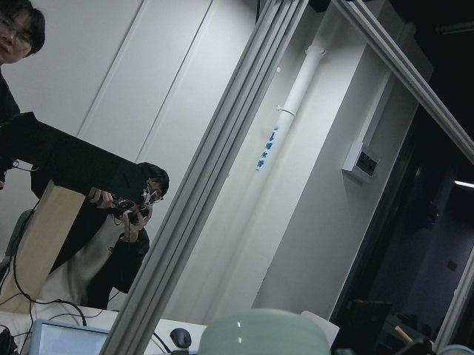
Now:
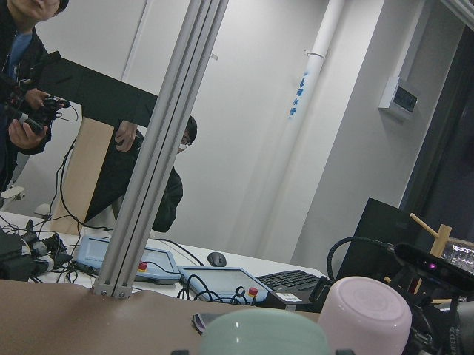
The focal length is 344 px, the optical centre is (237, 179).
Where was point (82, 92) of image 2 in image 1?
[55, 158]
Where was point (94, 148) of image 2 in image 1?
[60, 218]
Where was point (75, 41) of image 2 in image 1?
[42, 70]
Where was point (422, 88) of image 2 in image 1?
[381, 153]
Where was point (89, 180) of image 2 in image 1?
[49, 254]
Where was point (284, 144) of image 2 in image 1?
[249, 194]
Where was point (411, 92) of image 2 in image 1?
[372, 157]
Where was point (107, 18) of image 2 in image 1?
[81, 51]
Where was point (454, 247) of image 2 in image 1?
out of view
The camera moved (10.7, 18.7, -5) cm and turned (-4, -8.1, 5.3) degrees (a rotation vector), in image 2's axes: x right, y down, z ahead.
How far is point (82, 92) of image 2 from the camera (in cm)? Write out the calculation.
Match in image 1: (55, 158)
Lens distortion: small
Without the rotation = (55, 158) rotated by (4, 8.1, -5.3) degrees = (110, 150)
Shift in y = 150 - 92 = 58 px
Pixels from centre = 150 - 179 = -29 px
Depth = (focal length · move down - pixels from centre · move ahead) / shift = (344 · 18.7 - (-29) · (-5)) / 58 = (6432.8 - 145) / 58 = 6287.8 / 58 = 108.4 cm
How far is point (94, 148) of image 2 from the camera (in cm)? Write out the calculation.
Match in image 1: (60, 218)
Lens distortion: small
Without the rotation = (60, 218) rotated by (4, 8.1, -5.3) degrees = (121, 205)
Shift in y = 205 - 148 = 57 px
Pixels from centre = 205 - 179 = 26 px
Depth = (focal length · move down - pixels from centre · move ahead) / shift = (344 · 18.7 - 26 · (-5)) / 57 = (6432.8 - (-130)) / 57 = 6562.8 / 57 = 115.1 cm
